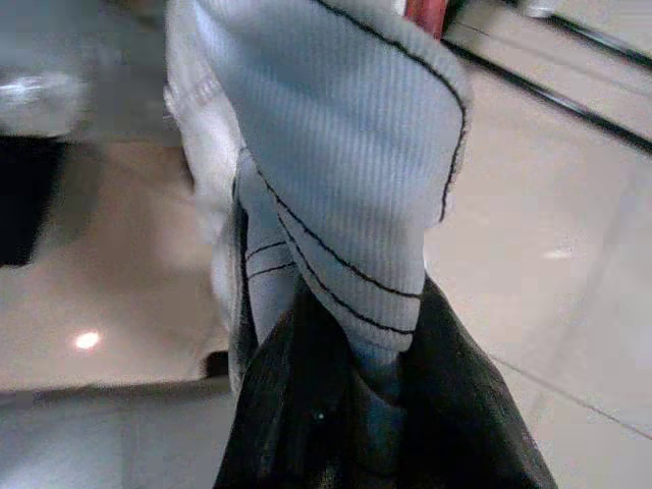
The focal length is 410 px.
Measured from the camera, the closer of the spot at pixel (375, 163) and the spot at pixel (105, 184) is the spot at pixel (375, 163).
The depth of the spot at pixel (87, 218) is 0.859 meters.
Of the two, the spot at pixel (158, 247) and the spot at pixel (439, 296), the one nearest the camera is the spot at pixel (439, 296).
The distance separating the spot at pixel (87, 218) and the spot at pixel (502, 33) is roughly 0.916 meters.
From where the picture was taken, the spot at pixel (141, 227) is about 0.844 meters away.
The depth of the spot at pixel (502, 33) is 0.780 meters.
